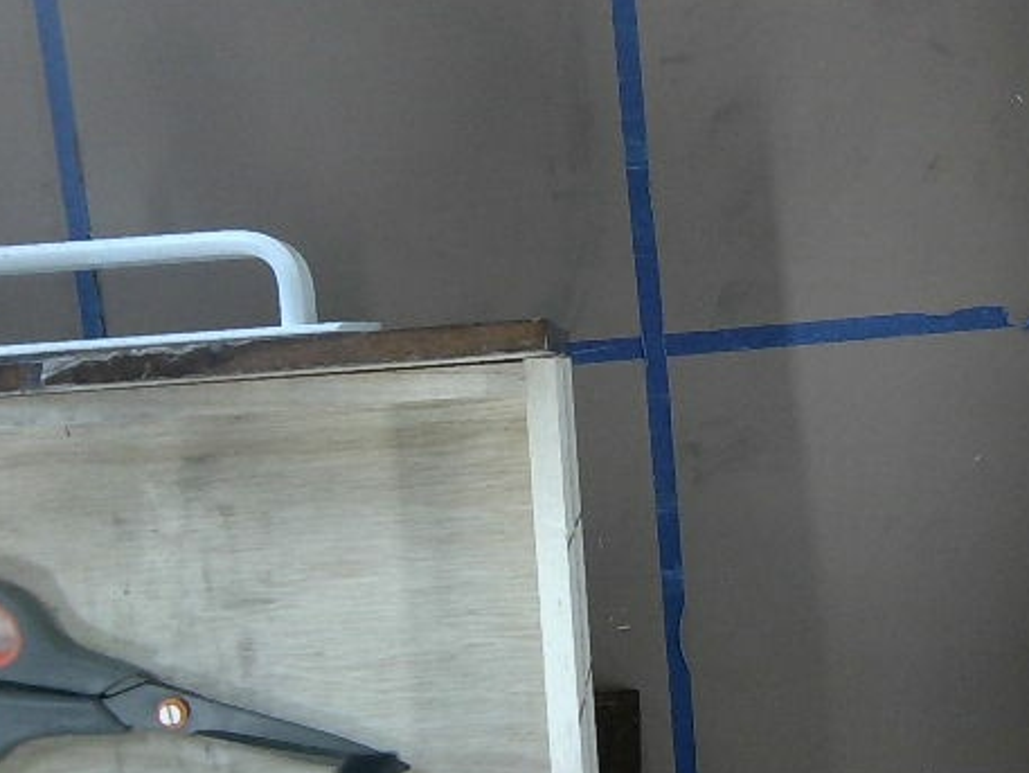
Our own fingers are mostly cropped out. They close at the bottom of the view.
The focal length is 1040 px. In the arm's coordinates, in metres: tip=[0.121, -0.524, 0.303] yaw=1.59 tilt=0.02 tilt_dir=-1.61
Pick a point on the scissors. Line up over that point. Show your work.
Scissors: at (3, 679)
Where the gripper would land: (681, 453)
Offset right in the picture ≈ -0.230 m
Offset up in the picture ≈ -0.054 m
Picture right, in the arm's axes = (cos(yaw), sin(yaw)) = (cos(1.59), sin(1.59)) = (-0.019, 1.000)
Picture up, in the arm's axes = (-sin(yaw), cos(yaw)) = (-1.000, -0.019)
Move = offset right × picture right + offset up × picture up = -0.230 × (-0.019, 1.000) + (-0.054) × (-1.000, -0.019) = (0.058, -0.229) m
Goal = tip + move = (0.121, -0.524) + (0.058, -0.229) = (0.179, -0.753) m
Length of the move = √(0.058² + (-0.229)²) = 0.236 m
Lined up before moving (within 0.02 m)? 0.236 ≥ 0.02, so no
